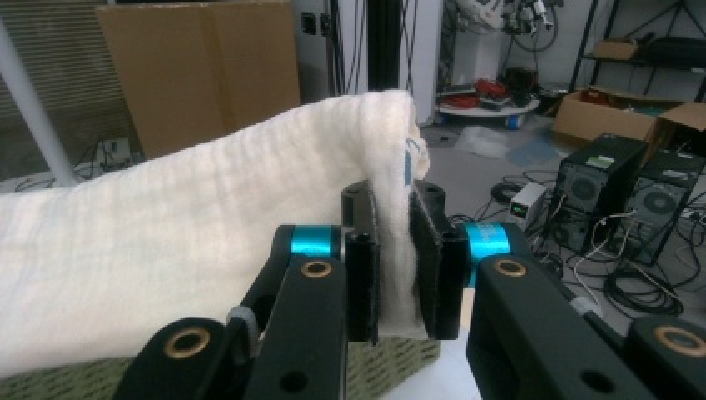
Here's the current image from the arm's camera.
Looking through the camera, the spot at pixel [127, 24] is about 1288 millimetres away.
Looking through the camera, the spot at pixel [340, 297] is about 60 millimetres away.
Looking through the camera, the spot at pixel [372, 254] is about 76 millimetres away.
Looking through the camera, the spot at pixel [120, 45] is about 1310 millimetres away.
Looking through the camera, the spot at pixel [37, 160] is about 2057 millimetres away.
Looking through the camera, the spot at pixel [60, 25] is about 2125 millimetres away.
